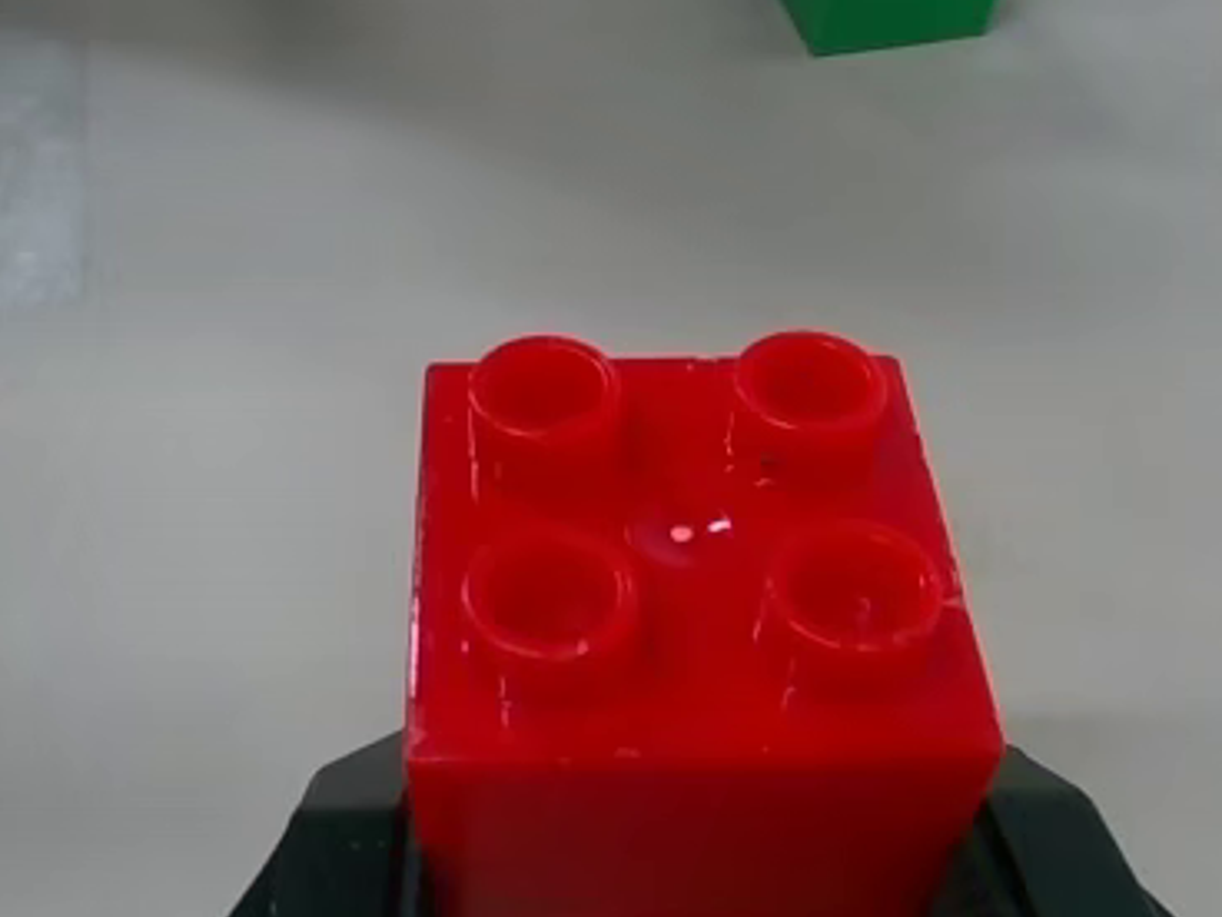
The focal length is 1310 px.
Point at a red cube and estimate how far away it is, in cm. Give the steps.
Location: (705, 742)
Edge pixels: (409, 688), (983, 680)
Size in the image = sqrt((983 - 409)^2 + (688 - 680)^2) = 574 px
Physical size ≈ 3.1 cm
Distance from the camera = focal length * physical size / size in the image = 1310 * 3.1 / 574 = 7.1 cm
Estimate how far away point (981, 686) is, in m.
0.071
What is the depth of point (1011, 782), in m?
0.078
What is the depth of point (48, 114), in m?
0.216
